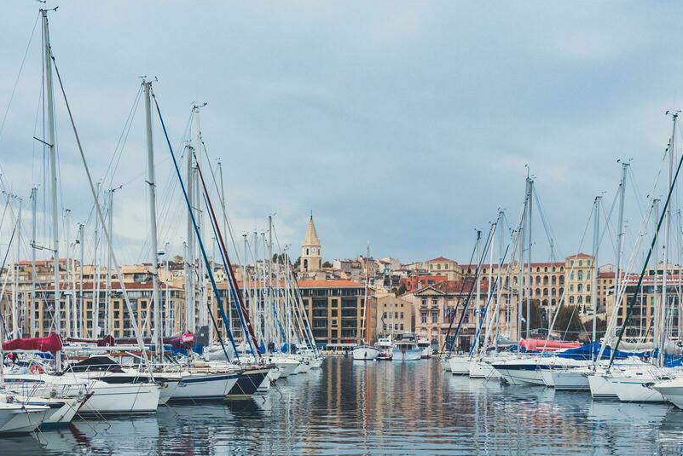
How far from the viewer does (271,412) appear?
127 feet

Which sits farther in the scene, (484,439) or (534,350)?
(534,350)

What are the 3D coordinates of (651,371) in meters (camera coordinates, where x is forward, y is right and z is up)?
(41.79, 13.08, -6.04)

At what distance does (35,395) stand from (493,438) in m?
14.0

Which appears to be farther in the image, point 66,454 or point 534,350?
point 534,350

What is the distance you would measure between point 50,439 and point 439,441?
11.0 meters

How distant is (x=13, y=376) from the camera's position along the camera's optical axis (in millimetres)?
33236

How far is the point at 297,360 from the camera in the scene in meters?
68.7

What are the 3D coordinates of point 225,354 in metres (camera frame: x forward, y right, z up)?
(44.71, -5.09, -5.57)

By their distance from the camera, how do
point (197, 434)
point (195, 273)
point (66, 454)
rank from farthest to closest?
point (195, 273), point (197, 434), point (66, 454)

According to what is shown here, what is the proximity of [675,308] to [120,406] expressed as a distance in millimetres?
40935

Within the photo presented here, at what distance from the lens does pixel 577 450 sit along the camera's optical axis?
2633 centimetres

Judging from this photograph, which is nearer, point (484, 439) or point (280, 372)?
point (484, 439)

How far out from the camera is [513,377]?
5498 cm

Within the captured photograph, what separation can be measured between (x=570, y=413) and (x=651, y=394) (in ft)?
17.8

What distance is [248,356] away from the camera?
56551 millimetres

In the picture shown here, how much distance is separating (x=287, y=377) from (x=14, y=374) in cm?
3339

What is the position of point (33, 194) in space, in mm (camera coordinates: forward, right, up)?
(57078, -17199, 1872)

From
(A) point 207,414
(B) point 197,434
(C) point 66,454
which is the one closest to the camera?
(C) point 66,454

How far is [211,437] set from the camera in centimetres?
2935

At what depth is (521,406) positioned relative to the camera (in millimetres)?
40954

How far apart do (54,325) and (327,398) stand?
13.0 metres

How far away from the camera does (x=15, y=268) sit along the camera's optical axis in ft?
162
